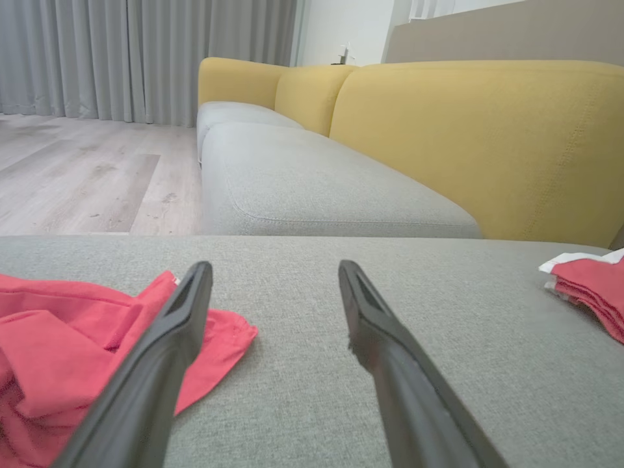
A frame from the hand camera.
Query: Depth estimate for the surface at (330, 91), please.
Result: 161.2cm
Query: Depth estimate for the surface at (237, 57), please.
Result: 321.7cm
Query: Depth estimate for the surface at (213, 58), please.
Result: 249.5cm
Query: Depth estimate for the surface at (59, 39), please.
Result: 262.0cm
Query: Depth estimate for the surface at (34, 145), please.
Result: 186.5cm
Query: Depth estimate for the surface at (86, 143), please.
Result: 207.5cm
